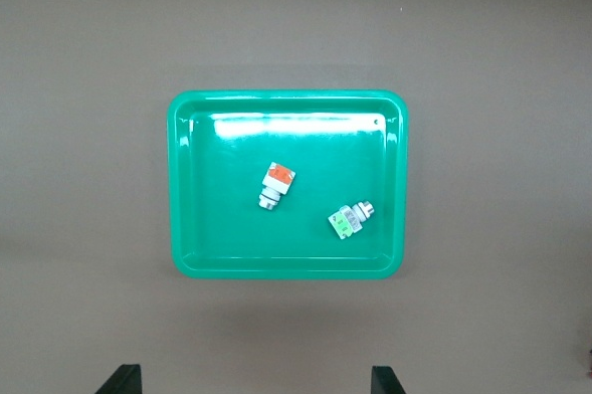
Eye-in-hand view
How far are the fingers' ends from the green tray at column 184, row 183, in centimetres?
Approximately 43.3 centimeters.
